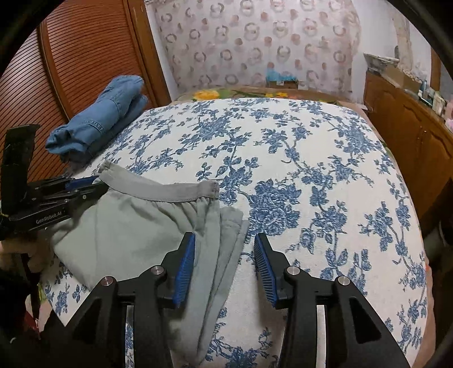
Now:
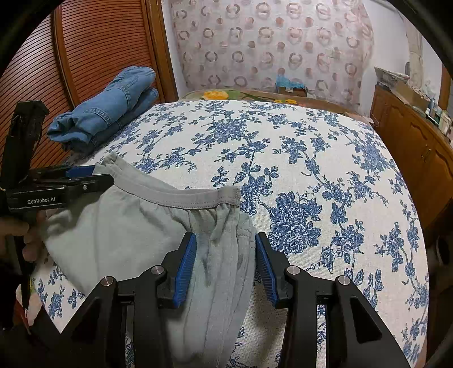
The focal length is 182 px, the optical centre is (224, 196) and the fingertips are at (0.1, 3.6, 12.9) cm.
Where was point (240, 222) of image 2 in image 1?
[225, 214]
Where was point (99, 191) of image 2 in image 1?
[97, 197]
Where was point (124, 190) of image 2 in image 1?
[119, 191]
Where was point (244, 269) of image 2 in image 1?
[228, 256]
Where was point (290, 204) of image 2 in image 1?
[268, 190]
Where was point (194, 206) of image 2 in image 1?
[177, 199]
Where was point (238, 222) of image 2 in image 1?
[221, 213]
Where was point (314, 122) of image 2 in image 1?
[296, 112]
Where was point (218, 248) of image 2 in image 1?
[203, 237]
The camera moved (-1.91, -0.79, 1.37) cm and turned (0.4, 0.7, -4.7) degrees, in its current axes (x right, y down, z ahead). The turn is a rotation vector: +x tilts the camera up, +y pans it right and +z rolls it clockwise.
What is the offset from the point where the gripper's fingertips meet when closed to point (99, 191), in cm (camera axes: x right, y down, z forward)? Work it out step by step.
Same point in image 1: (97, 197)
Lens distortion: too large to triangulate
Depth ≈ 19.1 cm
Right of the camera ≈ -15.8 cm
Down from the camera ≈ -0.6 cm
Offset = (right, down, depth) - fingertips = (-15.8, -0.6, 19.1) - (0.1, 3.6, 12.9) = (-15.9, -4.2, 6.2) cm
Would the fingertips close on that exact spot? no
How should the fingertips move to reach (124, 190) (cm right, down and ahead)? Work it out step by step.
Same point in image 1: (119, 191)
Lens distortion: too large to triangulate
Depth ≈ 19.1 cm
Right of the camera ≈ -11.7 cm
Down from the camera ≈ -0.7 cm
Offset = (right, down, depth) - fingertips = (-11.7, -0.7, 19.1) - (0.1, 3.6, 12.9) = (-11.8, -4.3, 6.2) cm
Would the fingertips close on that exact spot? no
